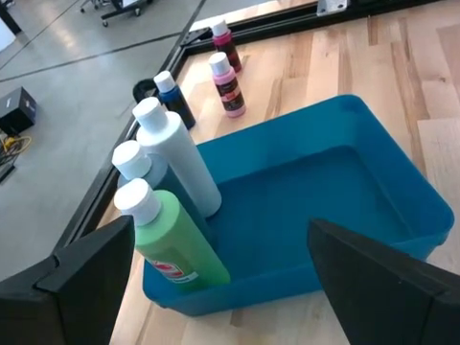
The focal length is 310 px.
Horizontal direction for moving the tall white bottle at <164, 137> to the tray at <315, 164>? (left/right)
=> Right
depth relative to the camera, the tall white bottle at <164, 137> vs the pink bottle at <223, 73>: farther or closer?
=> Closer
When the pink bottle at <223, 73> is moved to the tray at <315, 164>, does it go right or left in the photo?
=> Right
Moving the tall white bottle at <164, 137> so it sits at the magenta bottle at <221, 33>: farther from the camera, or closer to the camera?
=> Farther
From what you can see, is the green bottle at <172, 244> narrow enough to fit between fingers opened to 0.1 m?
=> Yes
Is the magenta bottle at <221, 33> positioned on the right or on the left of the tray at <315, 164>, as seen in the image?
=> Left
Direction check: does moving the tray at <315, 164> to the green bottle at <172, 244> mean going left or right in the image?
=> Left
